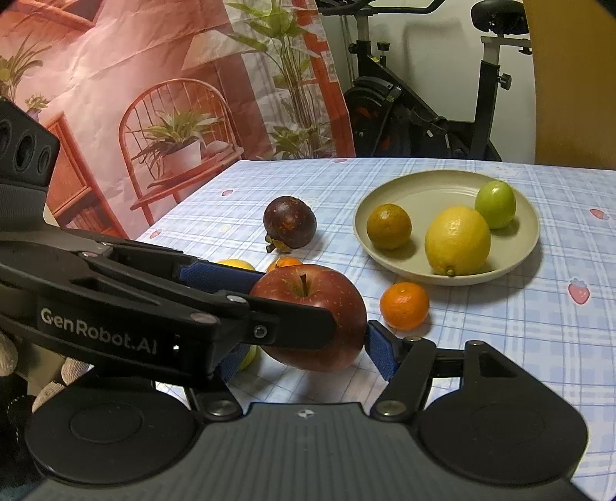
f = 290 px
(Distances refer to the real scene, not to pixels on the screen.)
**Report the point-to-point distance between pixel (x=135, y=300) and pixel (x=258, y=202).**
0.405 m

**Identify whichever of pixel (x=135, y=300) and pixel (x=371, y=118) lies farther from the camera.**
Pixel (x=371, y=118)

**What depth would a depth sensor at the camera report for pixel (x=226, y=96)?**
0.881 m

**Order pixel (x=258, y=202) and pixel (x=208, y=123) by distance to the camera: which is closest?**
Pixel (x=258, y=202)

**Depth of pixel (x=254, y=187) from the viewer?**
0.516 m

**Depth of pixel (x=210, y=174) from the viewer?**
0.975 m

